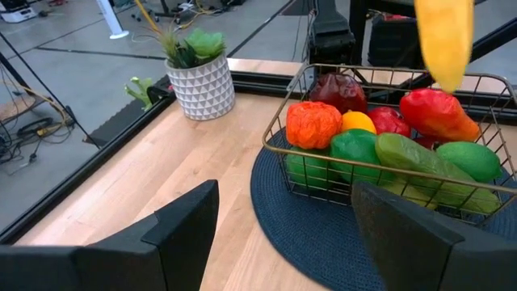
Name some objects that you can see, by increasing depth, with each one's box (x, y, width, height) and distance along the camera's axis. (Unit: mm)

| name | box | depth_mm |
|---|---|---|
| yellow banana | [414, 0, 60, 93] | 192 |
| green cucumber | [376, 133, 125, 81] | 264 |
| green avocado | [436, 141, 66, 42] | 285 |
| green avocado | [330, 129, 64, 55] | 302 |
| green avocado | [285, 147, 53, 42] | 340 |
| dark blue round placemat | [250, 149, 267, 142] | 345 |
| yellow lemon | [342, 111, 34, 23] | 354 |
| red pepper | [400, 89, 80, 52] | 355 |
| red pepper | [368, 107, 43, 30] | 393 |
| gold wire basket | [263, 64, 254, 162] | 485 |
| green succulent plant | [159, 28, 66, 41] | 512 |
| white patterned plant pot | [165, 54, 70, 66] | 542 |

